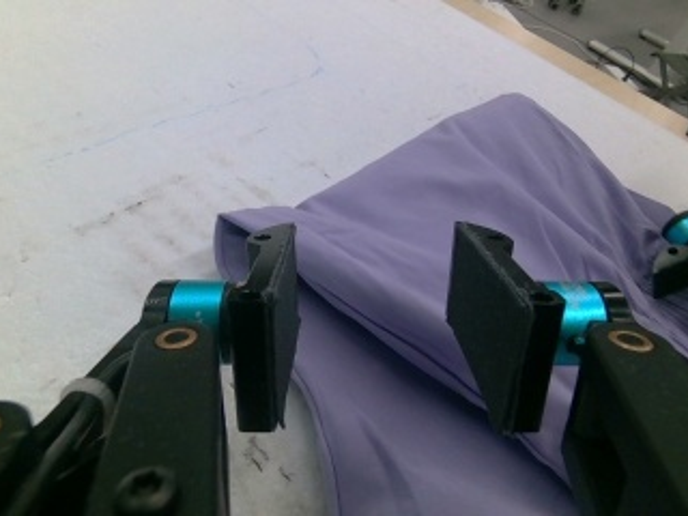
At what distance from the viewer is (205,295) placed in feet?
0.27

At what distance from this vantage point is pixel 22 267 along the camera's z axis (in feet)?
0.47

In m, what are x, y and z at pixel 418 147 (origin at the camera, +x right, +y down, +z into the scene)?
(0.036, -0.054, 0.230)

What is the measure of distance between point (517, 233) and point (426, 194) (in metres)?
0.04

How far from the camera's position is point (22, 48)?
8.60 inches

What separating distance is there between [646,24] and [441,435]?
380.9cm

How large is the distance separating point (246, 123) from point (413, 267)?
111mm

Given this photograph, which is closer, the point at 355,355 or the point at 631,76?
the point at 355,355

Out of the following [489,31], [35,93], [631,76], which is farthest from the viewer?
[631,76]

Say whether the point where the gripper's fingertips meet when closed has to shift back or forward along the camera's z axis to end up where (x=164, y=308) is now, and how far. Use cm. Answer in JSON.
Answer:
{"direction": "back", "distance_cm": 3.5}

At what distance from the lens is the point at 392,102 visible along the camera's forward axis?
0.27 metres

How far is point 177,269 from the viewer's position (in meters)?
0.16

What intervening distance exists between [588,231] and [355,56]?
6.94 inches

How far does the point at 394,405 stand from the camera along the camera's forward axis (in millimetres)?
138

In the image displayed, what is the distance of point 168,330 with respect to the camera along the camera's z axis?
0.07m

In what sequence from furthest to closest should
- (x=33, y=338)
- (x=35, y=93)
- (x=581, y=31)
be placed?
(x=581, y=31), (x=35, y=93), (x=33, y=338)

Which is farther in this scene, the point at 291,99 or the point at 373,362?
the point at 291,99

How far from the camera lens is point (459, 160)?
0.23 m

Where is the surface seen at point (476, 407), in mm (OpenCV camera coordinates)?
(41, 47, 147)

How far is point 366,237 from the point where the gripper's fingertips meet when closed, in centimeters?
7.0

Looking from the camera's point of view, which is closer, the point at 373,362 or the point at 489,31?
the point at 373,362

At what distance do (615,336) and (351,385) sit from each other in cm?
8.3

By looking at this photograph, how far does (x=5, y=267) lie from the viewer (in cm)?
14.3

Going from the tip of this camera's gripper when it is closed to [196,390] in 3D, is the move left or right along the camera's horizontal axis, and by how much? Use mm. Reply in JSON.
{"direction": "left", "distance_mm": 26}

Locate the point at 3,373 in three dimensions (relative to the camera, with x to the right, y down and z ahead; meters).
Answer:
(-0.092, 0.031, 0.123)

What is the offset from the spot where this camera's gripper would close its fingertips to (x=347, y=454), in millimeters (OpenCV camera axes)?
(-6, 42, 4)

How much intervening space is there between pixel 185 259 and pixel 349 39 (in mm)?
220
